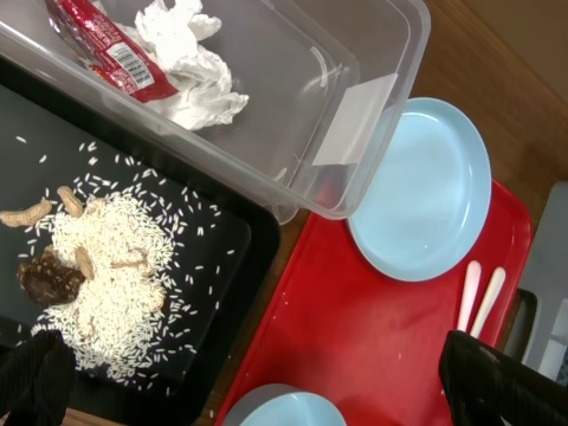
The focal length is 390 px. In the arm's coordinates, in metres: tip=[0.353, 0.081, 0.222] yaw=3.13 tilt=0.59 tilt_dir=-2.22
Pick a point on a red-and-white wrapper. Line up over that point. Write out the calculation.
Red-and-white wrapper: pixel (103, 46)
Going straight down, the gripper lands at: (150, 258)
Offset right in the image ≈ -0.037 m
Offset up in the image ≈ 0.142 m
Image right, in the arm's axes = (cos(yaw), sin(yaw)) = (cos(3.13), sin(3.13)) = (-1.000, 0.012)
Image up, in the arm's axes = (-sin(yaw), cos(yaw)) = (-0.012, -1.000)
Move = offset right × image right + offset up × image up = -0.037 × (-1.000, 0.012) + 0.142 × (-0.012, -1.000) = (0.035, -0.142) m
New position = tip + move = (0.353, 0.081) + (0.035, -0.142) = (0.388, -0.061) m
Distance to move = √(0.035² + (-0.142)²) = 0.146 m
Lined up already (within 0.02 m)? 0.146 ≥ 0.02, so no
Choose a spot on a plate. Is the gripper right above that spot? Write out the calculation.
Plate: pixel (418, 218)
Going straight down, the gripper lands at: (150, 258)
Offset right in the image ≈ 0.279 m
Offset up in the image ≈ 0.033 m
Image right, in the arm's axes = (cos(yaw), sin(yaw)) = (cos(3.13), sin(3.13)) = (-1.000, 0.012)
Image up, in the arm's axes = (-sin(yaw), cos(yaw)) = (-0.012, -1.000)
Move = offset right × image right + offset up × image up = 0.279 × (-1.000, 0.012) + 0.033 × (-0.012, -1.000) = (-0.279, -0.030) m
New position = tip + move = (0.353, 0.081) + (-0.279, -0.030) = (0.074, 0.051) m
Distance to move = √((-0.279)² + (-0.030)²) = 0.281 m
Lined up (within 0.02 m)? 0.281 ≥ 0.02, so no
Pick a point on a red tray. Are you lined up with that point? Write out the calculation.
Red tray: pixel (347, 343)
Going straight down, the gripper lands at: (150, 258)
Offset right in the image ≈ 0.193 m
Offset up in the image ≈ -0.094 m
Image right, in the arm's axes = (cos(yaw), sin(yaw)) = (cos(3.13), sin(3.13)) = (-1.000, 0.012)
Image up, in the arm's axes = (-sin(yaw), cos(yaw)) = (-0.012, -1.000)
Move = offset right × image right + offset up × image up = 0.193 × (-1.000, 0.012) + (-0.094) × (-0.012, -1.000) = (-0.192, 0.096) m
New position = tip + move = (0.353, 0.081) + (-0.192, 0.096) = (0.161, 0.177) m
Distance to move = √((-0.192)² + 0.096²) = 0.215 m
Lined up (within 0.02 m)? 0.215 ≥ 0.02, so no
